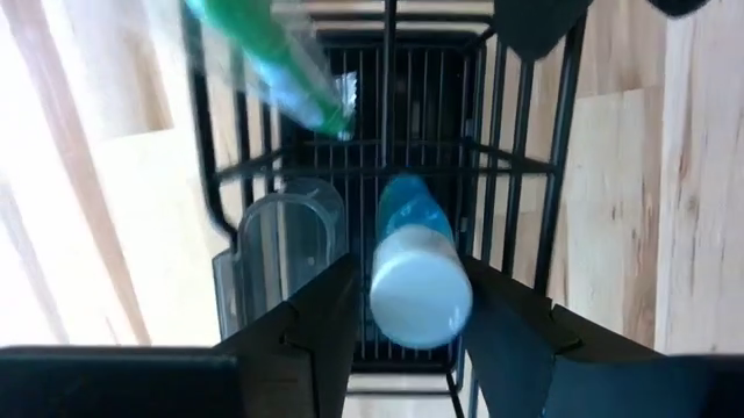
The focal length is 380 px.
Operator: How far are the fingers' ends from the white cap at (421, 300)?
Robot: about 3.1 cm
